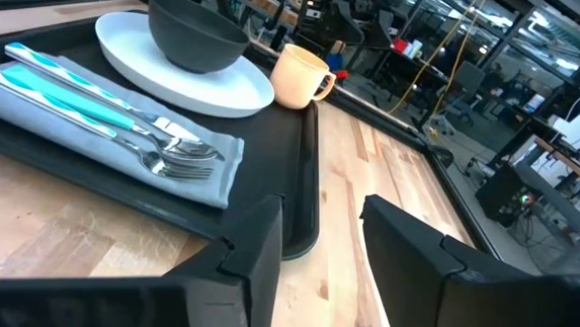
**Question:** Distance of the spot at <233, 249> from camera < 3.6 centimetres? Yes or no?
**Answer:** No

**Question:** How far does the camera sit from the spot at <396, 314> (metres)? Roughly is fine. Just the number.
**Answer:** 0.08

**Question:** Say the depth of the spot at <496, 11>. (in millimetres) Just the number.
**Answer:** 4209

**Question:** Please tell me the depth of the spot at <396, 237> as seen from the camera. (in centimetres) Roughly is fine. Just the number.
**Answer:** 8

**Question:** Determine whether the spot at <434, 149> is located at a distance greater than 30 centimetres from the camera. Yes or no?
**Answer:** Yes

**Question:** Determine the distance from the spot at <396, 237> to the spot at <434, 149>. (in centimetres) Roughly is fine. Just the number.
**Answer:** 75

